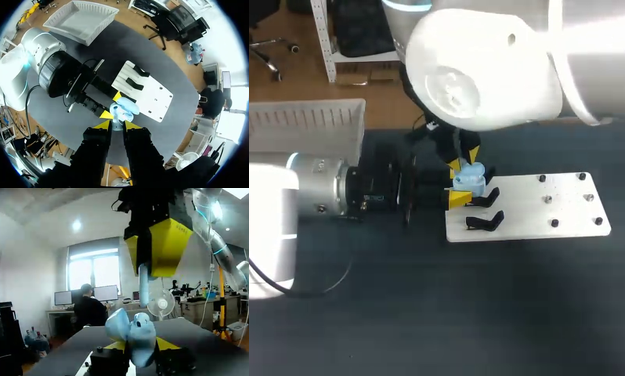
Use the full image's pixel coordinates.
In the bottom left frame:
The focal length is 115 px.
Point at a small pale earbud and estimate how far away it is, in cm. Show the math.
Pixel: (142, 285)
Opposite edges: (143, 263), (144, 307)
Apparent size = √((144 - 143)² + (307 - 263)²) = 44 px
Actual size ≈ 3.4 cm
Depth = focal length × actual size / apparent size = 115 × 3.4 / 44 = 8.9 cm
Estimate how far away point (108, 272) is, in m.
2.903
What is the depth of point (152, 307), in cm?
126.7
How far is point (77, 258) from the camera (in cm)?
282.5
